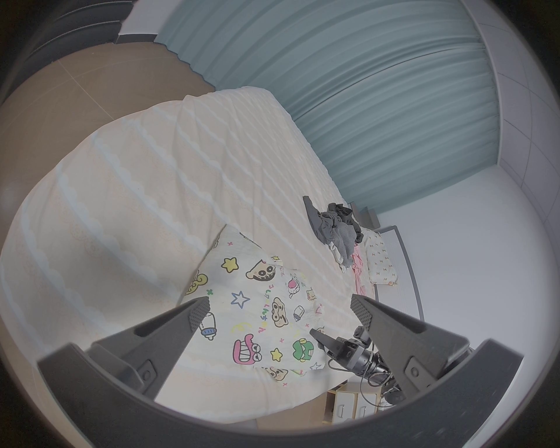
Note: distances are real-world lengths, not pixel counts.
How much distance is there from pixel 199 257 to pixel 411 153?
2.024m

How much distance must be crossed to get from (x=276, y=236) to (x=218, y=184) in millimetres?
186

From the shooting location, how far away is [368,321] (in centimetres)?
7.2

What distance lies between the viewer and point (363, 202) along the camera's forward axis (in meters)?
1.897

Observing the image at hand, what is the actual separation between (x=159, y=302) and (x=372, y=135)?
1793 mm

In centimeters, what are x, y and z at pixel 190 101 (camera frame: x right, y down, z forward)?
(-23.0, -31.9, 28.9)

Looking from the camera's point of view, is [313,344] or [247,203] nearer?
[313,344]

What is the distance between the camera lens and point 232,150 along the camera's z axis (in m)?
0.351

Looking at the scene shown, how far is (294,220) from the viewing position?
484mm

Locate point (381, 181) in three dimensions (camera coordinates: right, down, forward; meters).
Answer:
(1.246, -0.518, 1.584)

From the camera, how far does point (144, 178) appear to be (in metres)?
0.170

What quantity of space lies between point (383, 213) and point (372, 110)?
1.407m

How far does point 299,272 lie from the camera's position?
38.7 cm

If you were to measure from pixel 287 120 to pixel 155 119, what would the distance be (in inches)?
34.49

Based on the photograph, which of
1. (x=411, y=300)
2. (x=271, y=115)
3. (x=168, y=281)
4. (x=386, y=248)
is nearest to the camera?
(x=168, y=281)

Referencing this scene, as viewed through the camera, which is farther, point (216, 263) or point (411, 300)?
point (411, 300)

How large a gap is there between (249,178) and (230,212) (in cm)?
12.3

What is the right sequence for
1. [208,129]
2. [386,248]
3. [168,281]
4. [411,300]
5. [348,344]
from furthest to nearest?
[386,248] > [411,300] > [208,129] > [348,344] > [168,281]

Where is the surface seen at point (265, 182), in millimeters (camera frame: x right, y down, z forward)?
(-40, -117, 418)

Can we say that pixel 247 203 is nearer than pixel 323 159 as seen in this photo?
Yes

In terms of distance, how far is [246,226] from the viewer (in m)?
0.310

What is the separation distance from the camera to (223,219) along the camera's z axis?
0.882 feet

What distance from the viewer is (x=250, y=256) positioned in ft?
0.705
